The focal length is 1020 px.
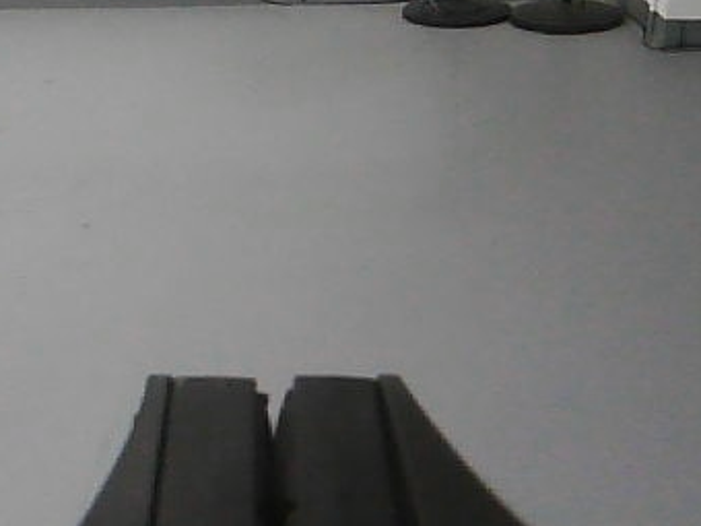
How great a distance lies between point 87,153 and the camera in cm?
261.6

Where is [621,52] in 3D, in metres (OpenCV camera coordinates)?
(0.853, -0.667, 3.256)

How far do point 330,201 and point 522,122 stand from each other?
68.5 cm

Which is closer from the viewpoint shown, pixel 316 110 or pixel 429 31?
pixel 316 110

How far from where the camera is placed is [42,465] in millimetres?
1526

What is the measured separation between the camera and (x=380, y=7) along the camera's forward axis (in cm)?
386.5

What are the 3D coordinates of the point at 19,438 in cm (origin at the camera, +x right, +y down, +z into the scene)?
(-51.3, 27.2, 157.8)

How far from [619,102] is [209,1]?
1.809m

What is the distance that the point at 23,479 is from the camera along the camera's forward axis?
1.498 metres

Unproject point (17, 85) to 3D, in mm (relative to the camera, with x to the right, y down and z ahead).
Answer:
(-1049, -558, 3123)

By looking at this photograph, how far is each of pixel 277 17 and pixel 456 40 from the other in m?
0.720

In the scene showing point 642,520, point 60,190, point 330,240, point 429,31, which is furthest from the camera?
point 429,31

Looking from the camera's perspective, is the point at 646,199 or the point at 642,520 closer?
the point at 642,520

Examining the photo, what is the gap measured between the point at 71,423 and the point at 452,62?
1.997 meters

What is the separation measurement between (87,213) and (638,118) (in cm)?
145.8

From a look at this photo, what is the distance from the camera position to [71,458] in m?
1.535

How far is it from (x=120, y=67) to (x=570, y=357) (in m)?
2.033

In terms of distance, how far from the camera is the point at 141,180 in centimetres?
245.1

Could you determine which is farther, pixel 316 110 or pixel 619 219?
pixel 316 110

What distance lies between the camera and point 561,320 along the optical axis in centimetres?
186.9

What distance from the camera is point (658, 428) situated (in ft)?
5.267

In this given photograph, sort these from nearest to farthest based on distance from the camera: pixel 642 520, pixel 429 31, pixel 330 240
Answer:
1. pixel 642 520
2. pixel 330 240
3. pixel 429 31

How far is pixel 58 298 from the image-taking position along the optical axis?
195.8 cm
